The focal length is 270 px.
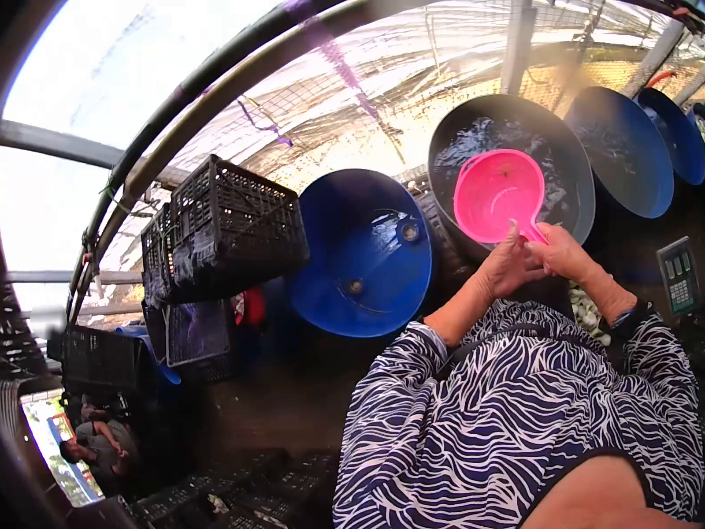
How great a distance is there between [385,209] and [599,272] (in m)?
1.09

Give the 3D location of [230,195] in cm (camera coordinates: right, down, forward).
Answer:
(-33.7, -18.6, 67.0)

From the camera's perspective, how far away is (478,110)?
806 mm

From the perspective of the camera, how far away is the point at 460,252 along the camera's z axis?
3.820ft

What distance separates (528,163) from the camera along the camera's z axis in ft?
1.28

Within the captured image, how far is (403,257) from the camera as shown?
1.24m

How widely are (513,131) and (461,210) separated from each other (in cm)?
59.5

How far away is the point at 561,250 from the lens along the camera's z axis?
292mm

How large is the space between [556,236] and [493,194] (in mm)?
236

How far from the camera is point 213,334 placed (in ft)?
3.57

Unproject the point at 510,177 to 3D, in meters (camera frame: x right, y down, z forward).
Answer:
(0.328, -0.187, 0.477)

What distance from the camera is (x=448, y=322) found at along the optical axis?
1.198 ft

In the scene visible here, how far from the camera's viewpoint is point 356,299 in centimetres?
129.2

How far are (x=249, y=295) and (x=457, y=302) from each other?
3.616 feet

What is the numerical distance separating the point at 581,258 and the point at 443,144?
0.74 meters

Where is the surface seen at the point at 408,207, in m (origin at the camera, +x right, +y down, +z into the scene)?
(0.267, -0.278, 1.265)

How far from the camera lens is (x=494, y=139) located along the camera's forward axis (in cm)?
82.6
